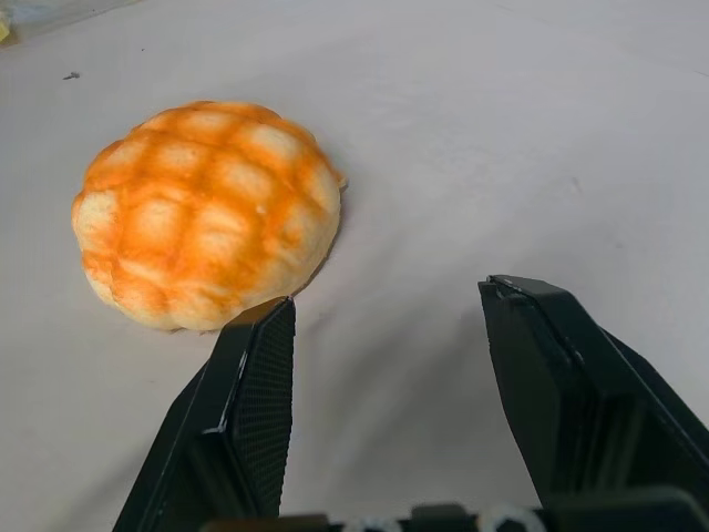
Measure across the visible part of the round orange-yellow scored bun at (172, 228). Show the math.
Real span ≈ 8.6 cm
Edge pixels: (85, 270), (323, 156)
Apparent span = sqrt((323 - 85)^2 + (270 - 156)^2) = 264 px
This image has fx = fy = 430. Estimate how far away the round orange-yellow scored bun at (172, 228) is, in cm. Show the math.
Depth = focal length * real span / apparent span = 430 * 8.6 / 264 = 14.0 cm
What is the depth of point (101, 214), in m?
0.131
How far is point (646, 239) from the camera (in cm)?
14.5
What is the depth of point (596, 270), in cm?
13.9
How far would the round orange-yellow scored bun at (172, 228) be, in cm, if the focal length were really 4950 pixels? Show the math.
Depth = focal length * real span / apparent span = 4950 * 8.6 / 264 = 161.2 cm
